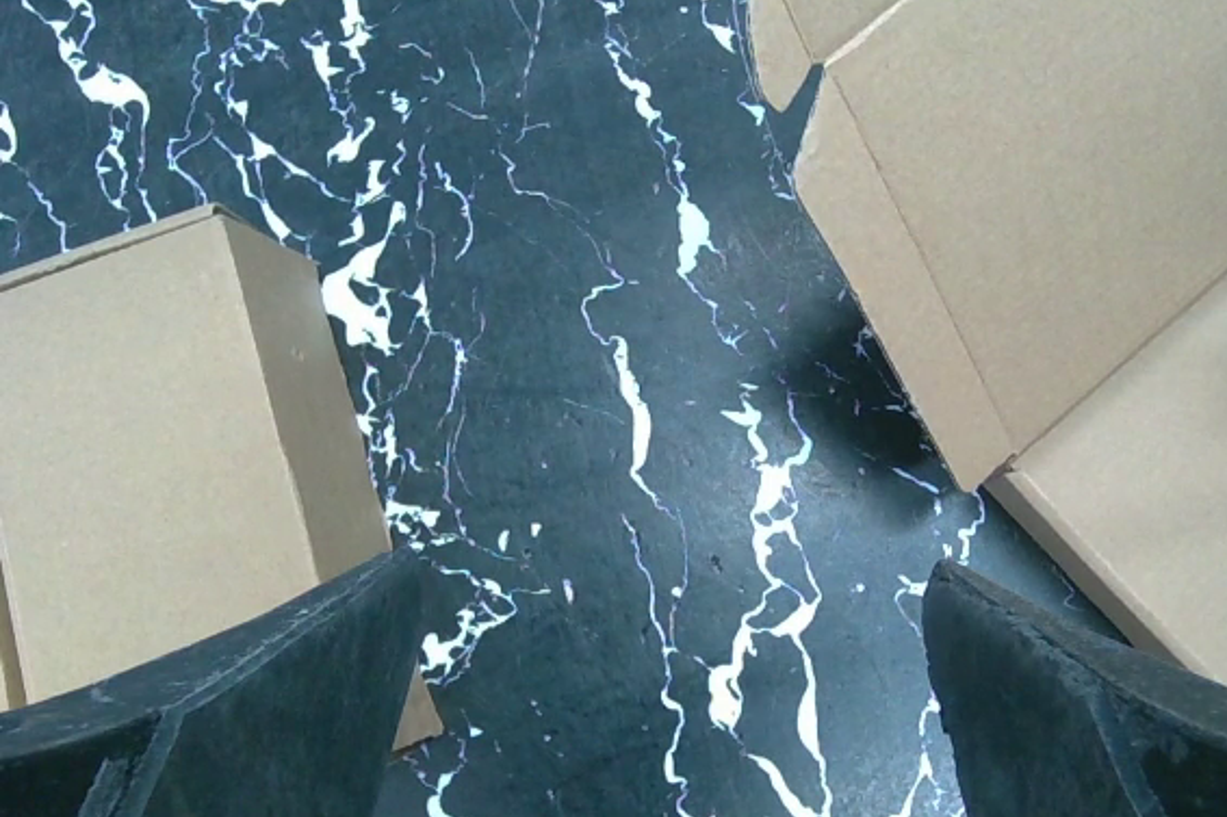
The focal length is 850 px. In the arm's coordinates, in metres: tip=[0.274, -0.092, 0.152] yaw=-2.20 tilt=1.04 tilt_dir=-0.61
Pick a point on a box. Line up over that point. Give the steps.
Box: pixel (185, 477)
Going straight down, the gripper lands at: (693, 599)
Error right in the picture ≈ -0.151 m
Error up in the picture ≈ 0.035 m
Picture right, in the arm's axes = (cos(yaw), sin(yaw)) = (cos(-2.20), sin(-2.20)) = (-0.589, -0.808)
Picture up, in the arm's axes = (-sin(yaw), cos(yaw)) = (0.808, -0.589)
Move = error right * picture right + error up * picture up = -0.151 * (-0.589, -0.808) + 0.035 * (0.808, -0.589) = (0.117, 0.101) m
New position = tip + move = (0.274, -0.092) + (0.117, 0.101) = (0.391, 0.009) m
Length of the move = sqrt(0.117^2 + 0.101^2) = 0.155 m
Lined up before the move (within 0.02 m)? 0.155 >= 0.02, so no
